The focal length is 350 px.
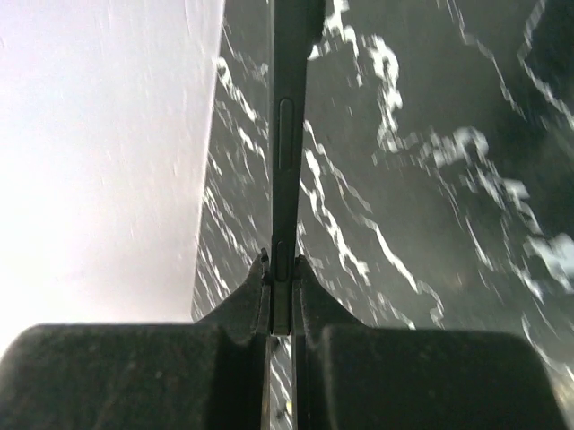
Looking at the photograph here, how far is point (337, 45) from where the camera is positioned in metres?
0.235

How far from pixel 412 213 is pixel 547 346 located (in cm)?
9.8

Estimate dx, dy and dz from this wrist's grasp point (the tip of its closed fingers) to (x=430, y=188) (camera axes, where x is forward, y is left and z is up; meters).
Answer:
(0.058, -0.086, 0.037)

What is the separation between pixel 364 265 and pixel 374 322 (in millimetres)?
50

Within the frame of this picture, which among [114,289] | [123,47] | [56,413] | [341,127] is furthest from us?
[114,289]

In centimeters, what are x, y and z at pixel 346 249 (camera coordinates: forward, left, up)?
(29.1, -4.9, -2.6)

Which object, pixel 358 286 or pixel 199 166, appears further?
pixel 199 166

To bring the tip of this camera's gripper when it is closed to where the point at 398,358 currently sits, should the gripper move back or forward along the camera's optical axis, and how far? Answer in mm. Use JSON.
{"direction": "back", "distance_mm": 117}

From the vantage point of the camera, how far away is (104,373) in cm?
3.1

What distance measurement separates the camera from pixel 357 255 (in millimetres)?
281

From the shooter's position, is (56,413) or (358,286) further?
(358,286)

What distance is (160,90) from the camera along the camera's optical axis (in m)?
0.393

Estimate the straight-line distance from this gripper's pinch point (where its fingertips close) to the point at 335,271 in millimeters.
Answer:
172

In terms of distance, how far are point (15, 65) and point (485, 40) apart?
1.195 ft

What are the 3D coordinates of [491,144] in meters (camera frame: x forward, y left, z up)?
(0.171, -0.100, 0.036)

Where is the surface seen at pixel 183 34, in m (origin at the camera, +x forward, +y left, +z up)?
(0.355, 0.106, 0.188)

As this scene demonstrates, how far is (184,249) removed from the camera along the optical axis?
2.236ft

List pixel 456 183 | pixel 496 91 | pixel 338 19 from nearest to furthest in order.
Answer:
pixel 496 91 → pixel 456 183 → pixel 338 19

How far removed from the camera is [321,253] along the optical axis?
32.4 centimetres

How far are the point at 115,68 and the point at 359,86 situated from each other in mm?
258

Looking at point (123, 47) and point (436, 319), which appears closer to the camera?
point (436, 319)

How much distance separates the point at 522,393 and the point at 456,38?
0.602ft

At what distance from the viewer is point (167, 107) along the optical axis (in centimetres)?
41.5

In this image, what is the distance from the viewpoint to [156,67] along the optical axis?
370mm

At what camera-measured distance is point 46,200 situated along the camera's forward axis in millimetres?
433

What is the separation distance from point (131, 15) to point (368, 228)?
0.287 metres

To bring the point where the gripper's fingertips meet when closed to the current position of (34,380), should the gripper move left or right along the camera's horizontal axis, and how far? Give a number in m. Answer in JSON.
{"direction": "left", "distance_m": 0.021}
